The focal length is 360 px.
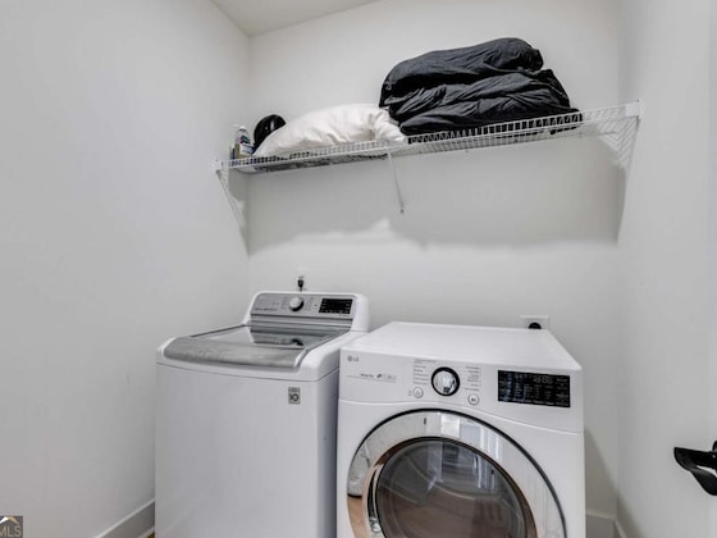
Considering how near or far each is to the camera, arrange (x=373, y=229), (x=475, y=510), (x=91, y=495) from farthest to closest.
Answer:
(x=373, y=229) → (x=91, y=495) → (x=475, y=510)

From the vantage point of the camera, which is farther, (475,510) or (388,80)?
(388,80)

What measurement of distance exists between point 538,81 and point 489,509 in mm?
1440

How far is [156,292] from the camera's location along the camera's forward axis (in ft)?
5.13

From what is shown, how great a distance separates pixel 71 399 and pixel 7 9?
125 centimetres

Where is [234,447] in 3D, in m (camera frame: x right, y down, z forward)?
(-0.40, 0.58, 1.17)

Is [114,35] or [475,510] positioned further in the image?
[114,35]

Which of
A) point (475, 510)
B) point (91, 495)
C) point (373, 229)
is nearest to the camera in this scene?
point (475, 510)

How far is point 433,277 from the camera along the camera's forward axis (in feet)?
5.93

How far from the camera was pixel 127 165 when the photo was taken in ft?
4.73

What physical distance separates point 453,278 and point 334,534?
1.15 m

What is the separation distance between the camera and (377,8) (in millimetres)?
1923

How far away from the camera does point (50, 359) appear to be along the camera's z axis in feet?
3.85

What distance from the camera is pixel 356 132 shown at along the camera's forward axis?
64.7 inches

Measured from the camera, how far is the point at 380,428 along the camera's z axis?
42.1 inches

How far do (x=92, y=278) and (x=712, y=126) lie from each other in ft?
5.80

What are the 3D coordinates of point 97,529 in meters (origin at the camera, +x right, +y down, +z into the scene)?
(-0.97, 0.97, 1.31)

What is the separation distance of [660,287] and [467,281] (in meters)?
0.76

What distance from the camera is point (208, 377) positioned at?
1.20 m

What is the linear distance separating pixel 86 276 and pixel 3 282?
0.79 ft

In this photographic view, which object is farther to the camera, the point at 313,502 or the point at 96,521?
the point at 96,521

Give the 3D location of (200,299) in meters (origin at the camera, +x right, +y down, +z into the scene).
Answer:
(-0.81, 0.15, 1.81)

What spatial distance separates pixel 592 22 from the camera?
1.57m
